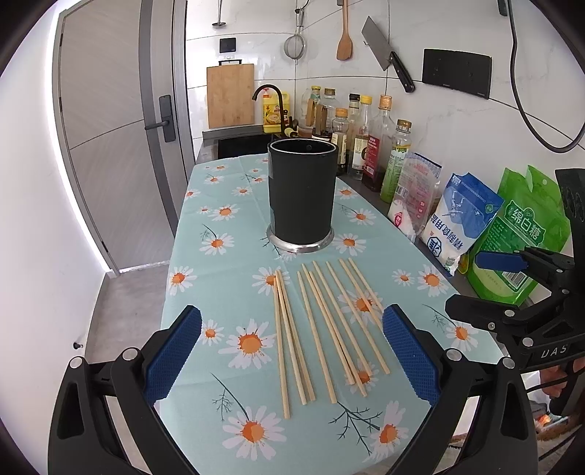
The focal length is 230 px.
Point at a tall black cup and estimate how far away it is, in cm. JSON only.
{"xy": [301, 165], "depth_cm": 29.1}
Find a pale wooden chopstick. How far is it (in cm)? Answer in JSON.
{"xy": [303, 291], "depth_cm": 30.7}
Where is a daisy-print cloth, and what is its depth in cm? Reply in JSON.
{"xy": [222, 409], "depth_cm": 17.8}
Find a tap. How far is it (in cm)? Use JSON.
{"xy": [265, 86], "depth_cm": 87.3}
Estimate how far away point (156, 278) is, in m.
1.447
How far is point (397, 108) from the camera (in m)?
0.456
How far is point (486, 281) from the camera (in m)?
0.274
